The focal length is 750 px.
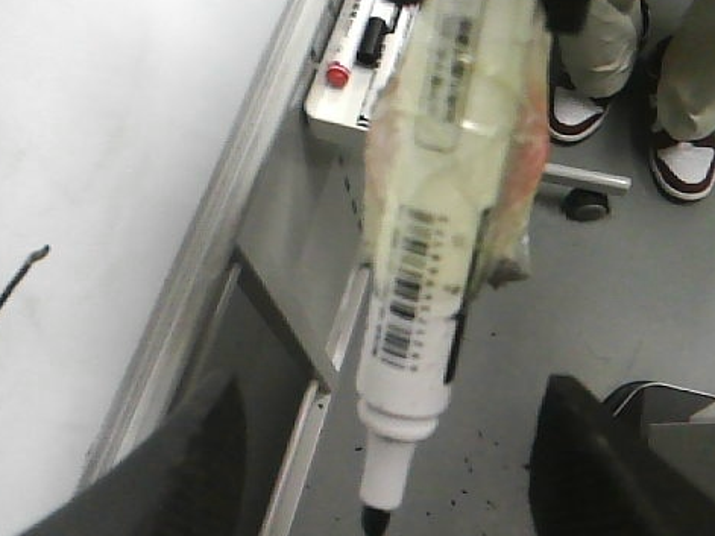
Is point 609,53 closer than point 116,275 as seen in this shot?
No

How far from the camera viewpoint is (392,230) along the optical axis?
3.80 inches

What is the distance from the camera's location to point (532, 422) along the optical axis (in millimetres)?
1060

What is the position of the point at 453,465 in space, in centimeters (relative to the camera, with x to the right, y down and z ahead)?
(13.2, 27.0, 105.1)

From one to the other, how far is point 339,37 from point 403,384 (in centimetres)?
43.2

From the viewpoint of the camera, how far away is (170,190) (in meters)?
0.288

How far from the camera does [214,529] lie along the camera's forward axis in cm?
10.0

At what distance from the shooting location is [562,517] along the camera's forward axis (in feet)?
0.330

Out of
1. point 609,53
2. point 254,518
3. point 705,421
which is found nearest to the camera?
point 254,518

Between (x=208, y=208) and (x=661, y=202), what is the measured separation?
40.23 inches

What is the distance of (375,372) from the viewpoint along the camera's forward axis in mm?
108

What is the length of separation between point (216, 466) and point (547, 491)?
46 millimetres

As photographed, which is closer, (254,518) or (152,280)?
(152,280)

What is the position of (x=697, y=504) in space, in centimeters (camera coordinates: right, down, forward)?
(3.6, 2.5, 8.0)

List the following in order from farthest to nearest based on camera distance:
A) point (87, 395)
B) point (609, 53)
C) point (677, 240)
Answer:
point (677, 240)
point (609, 53)
point (87, 395)

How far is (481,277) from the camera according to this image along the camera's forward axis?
10.0 cm

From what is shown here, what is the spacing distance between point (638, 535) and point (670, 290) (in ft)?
3.676

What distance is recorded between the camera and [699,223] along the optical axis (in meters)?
1.143

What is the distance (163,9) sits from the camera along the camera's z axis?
285 mm

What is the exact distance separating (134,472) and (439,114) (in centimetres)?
5.3

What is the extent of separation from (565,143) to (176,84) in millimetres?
1030

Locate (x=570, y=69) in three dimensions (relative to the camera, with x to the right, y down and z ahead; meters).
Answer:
(0.330, -0.309, 1.135)

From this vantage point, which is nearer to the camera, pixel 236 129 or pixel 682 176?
pixel 236 129
